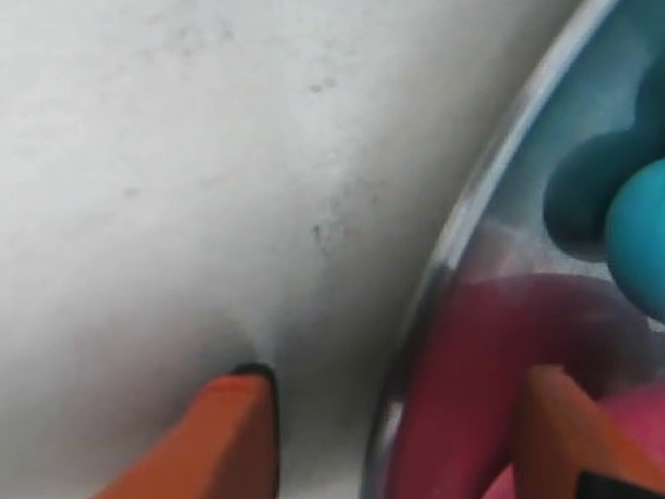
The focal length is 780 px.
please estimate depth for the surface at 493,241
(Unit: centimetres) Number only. 12.0
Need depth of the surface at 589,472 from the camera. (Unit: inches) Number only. 3.4
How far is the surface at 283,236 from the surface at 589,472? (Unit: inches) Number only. 2.0
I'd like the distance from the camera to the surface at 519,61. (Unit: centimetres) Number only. 11.5
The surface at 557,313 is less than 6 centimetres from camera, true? No
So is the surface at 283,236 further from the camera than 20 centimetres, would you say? No
